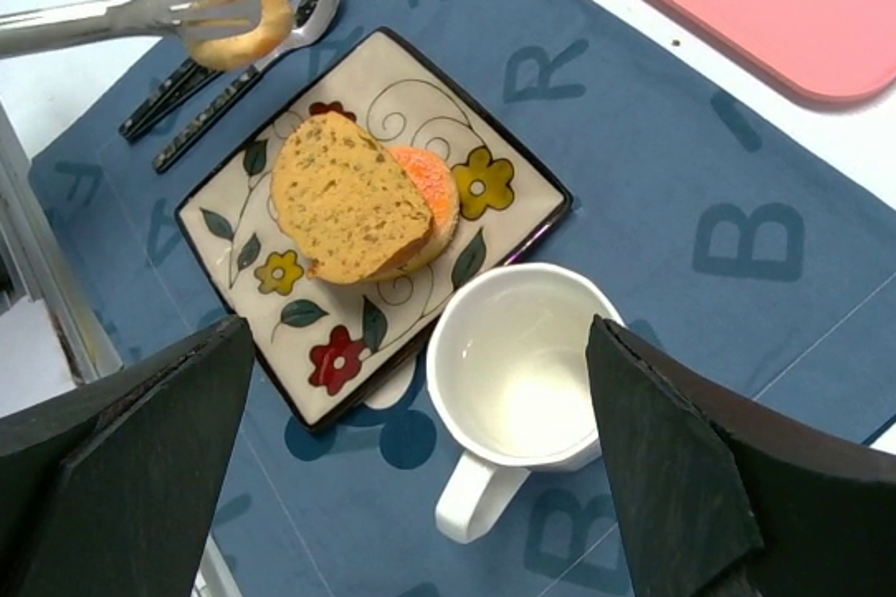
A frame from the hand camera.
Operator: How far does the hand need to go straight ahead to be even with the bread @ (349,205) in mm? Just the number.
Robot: 174
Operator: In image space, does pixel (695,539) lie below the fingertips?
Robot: yes
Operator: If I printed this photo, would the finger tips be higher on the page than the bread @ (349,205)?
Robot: no
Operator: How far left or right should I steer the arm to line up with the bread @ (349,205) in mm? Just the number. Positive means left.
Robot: +50
